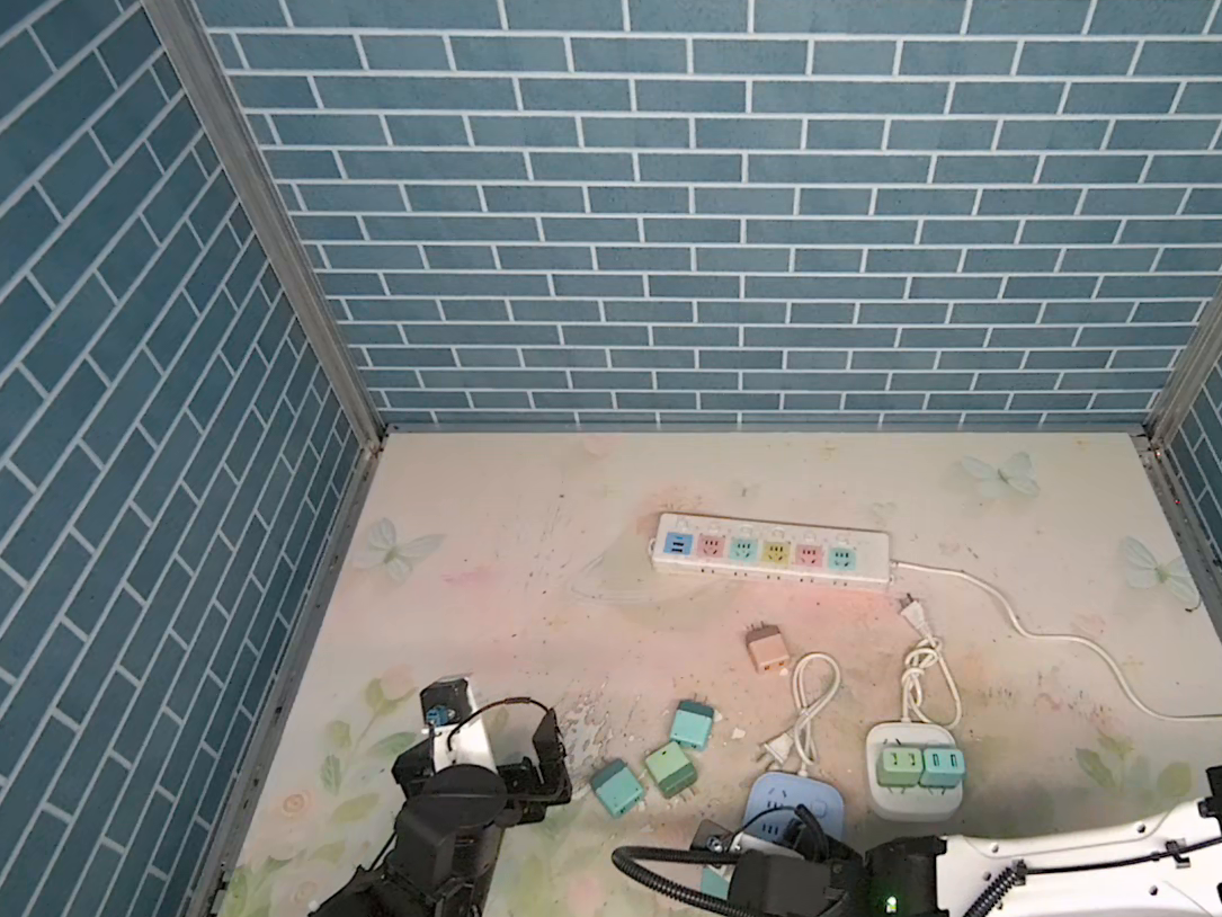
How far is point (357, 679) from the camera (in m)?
0.977
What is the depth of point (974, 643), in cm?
100.8
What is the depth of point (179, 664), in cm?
84.1
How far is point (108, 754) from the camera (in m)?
0.742
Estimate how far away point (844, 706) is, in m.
0.953
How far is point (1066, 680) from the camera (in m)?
0.980
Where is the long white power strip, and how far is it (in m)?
(681, 544), 1.065 m
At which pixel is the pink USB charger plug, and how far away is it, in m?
(768, 646), 0.985 m
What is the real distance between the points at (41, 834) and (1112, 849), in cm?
80.3
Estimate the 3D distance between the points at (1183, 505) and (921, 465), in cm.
38.8
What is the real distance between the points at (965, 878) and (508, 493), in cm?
82.3
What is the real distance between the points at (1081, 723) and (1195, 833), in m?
0.509
